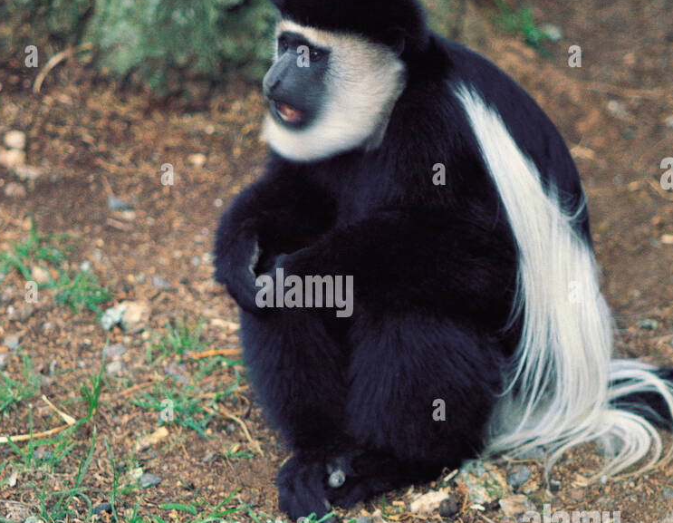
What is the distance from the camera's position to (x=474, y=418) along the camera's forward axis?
2.69 m

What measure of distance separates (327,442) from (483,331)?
0.52 m

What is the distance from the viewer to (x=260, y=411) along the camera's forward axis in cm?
293

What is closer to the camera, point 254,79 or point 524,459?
point 524,459

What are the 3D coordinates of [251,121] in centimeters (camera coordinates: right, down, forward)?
(-33, -55, 397)

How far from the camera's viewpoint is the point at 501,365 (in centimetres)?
274

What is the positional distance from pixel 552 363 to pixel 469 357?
0.31 m

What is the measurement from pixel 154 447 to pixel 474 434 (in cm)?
87

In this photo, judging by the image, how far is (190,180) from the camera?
12.2 ft

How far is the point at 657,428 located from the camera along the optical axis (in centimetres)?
283

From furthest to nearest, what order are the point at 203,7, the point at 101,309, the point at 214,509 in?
the point at 203,7 > the point at 101,309 > the point at 214,509

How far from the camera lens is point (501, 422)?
2852 mm

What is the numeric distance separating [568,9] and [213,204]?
6.84 ft

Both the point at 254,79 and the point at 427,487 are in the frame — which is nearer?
the point at 427,487

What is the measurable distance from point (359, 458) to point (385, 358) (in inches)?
11.6

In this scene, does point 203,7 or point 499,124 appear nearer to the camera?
point 499,124

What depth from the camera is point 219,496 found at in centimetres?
259

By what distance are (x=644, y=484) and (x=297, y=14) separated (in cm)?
155

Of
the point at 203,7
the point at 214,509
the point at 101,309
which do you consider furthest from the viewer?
the point at 203,7

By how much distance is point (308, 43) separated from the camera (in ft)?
8.87

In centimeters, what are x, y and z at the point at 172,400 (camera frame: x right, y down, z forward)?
(-47, 40, 286)

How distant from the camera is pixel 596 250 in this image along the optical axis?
367 centimetres

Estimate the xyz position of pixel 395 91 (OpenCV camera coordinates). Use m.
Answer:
(0.15, -0.45, 2.71)
